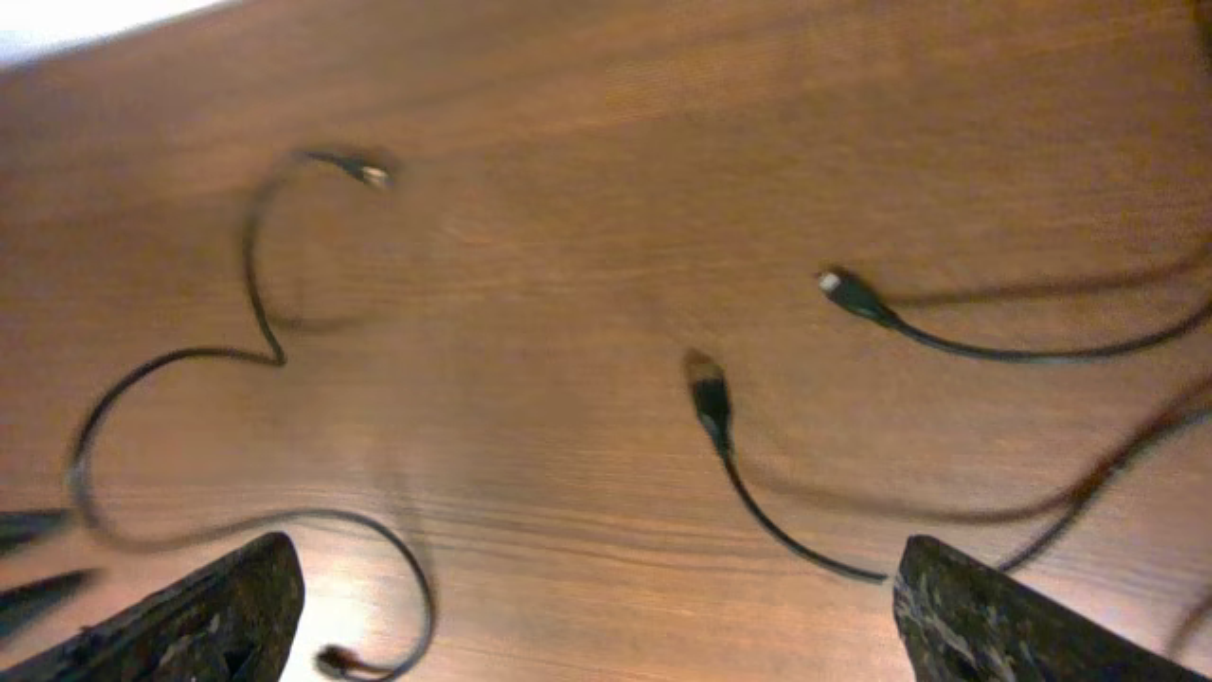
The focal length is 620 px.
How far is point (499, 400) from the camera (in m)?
0.41
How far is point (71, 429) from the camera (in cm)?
55.2
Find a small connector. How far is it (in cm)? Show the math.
Location: (839, 283)
Opposite edges: (820, 273), (893, 321)
Span in pixels = sqrt((893 - 820)^2 + (321 - 273)^2) = 87 px
Physical span: about 4.6 cm
Depth = focal length * physical span / span in pixels = 620 * 4.6 / 87 = 32.8 cm
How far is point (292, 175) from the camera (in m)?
0.47
